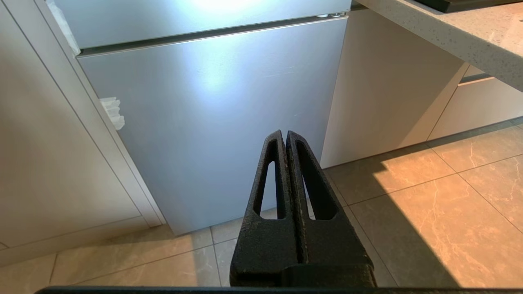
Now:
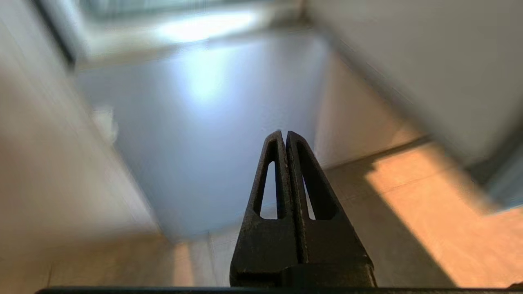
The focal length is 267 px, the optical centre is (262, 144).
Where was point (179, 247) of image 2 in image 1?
[183, 240]
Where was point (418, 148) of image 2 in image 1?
[431, 148]
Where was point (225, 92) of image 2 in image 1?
[234, 84]
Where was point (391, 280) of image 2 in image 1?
[397, 282]
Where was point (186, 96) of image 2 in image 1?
[193, 87]
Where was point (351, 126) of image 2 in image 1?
[361, 124]
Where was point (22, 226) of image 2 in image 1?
[28, 213]
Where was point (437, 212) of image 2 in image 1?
[447, 215]
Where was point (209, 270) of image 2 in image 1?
[212, 264]
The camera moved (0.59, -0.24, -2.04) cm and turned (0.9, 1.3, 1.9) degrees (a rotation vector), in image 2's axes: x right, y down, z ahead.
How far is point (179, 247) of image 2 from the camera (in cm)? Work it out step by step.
In image 1: (183, 240)
Lens distortion: small
Corrected for the turn = (183, 240) rotated by (-0.9, -1.3, -1.9) degrees = (179, 248)
Shift in y = 248 - 247 = 1 px, too small to triangulate
Depth by eye ≈ 108.0 cm
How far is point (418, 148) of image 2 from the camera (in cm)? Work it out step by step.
In image 1: (431, 148)
Lens distortion: small
Corrected for the turn = (431, 148) rotated by (-0.9, -1.3, -1.9) degrees = (423, 147)
Shift in x = 423 - 418 = 5 px, too small to triangulate
Depth by eye ≈ 139.2 cm
